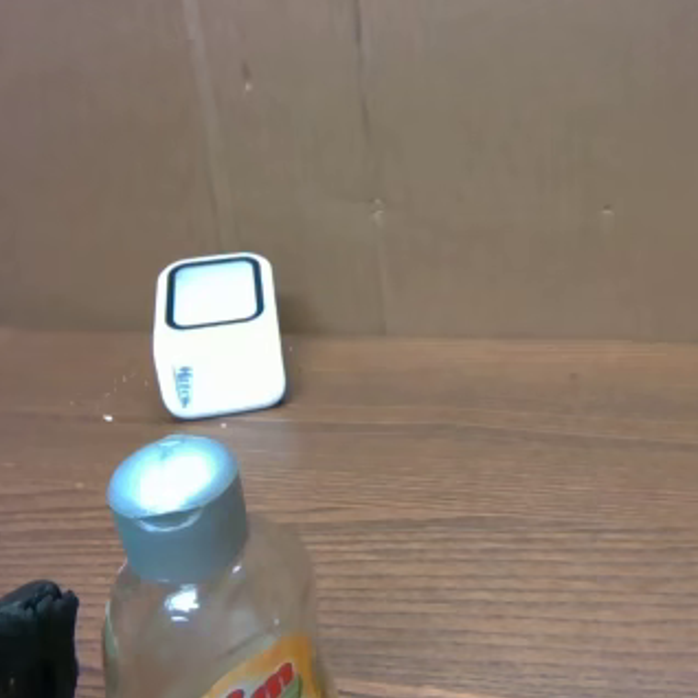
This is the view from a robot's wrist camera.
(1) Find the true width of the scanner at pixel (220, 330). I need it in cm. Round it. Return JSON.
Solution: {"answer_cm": 9}
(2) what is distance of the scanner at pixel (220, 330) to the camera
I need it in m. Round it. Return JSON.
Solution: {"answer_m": 0.52}
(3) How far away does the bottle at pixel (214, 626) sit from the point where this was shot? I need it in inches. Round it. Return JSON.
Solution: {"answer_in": 7}
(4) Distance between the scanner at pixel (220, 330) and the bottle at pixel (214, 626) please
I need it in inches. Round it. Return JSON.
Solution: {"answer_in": 14}
